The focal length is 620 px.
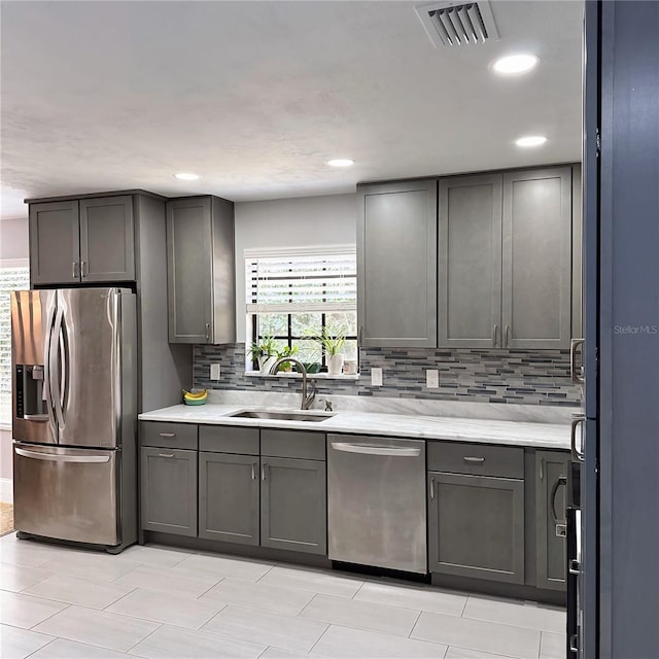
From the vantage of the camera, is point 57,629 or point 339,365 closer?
point 57,629

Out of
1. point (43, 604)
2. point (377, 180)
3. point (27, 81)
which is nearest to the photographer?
point (27, 81)

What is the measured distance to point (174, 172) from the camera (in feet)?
12.1

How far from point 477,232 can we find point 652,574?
9.98 feet

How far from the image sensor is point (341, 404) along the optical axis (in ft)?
14.4

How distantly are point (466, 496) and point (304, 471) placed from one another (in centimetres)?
99

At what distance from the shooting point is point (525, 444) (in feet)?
10.9

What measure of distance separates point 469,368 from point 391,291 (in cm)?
74

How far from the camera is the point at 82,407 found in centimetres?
416

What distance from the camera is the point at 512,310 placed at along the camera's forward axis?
3674mm

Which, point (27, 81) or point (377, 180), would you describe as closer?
point (27, 81)

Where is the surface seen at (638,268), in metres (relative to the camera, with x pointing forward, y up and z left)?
(0.86, 0.09, -0.43)

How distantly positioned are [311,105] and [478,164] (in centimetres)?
133

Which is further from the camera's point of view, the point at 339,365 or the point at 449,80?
the point at 339,365

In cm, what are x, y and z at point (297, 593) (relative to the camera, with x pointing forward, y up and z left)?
(348, -148, 18)

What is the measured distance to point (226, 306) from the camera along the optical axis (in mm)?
4578

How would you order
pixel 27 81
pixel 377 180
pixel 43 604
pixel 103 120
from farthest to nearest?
1. pixel 377 180
2. pixel 43 604
3. pixel 103 120
4. pixel 27 81

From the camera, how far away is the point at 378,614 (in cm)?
322

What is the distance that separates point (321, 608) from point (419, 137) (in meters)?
2.47

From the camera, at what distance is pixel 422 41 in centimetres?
198

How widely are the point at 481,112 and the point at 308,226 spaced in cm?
202

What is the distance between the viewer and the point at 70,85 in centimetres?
233

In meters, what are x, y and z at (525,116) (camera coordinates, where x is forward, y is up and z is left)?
(2.71, 0.93, -0.86)
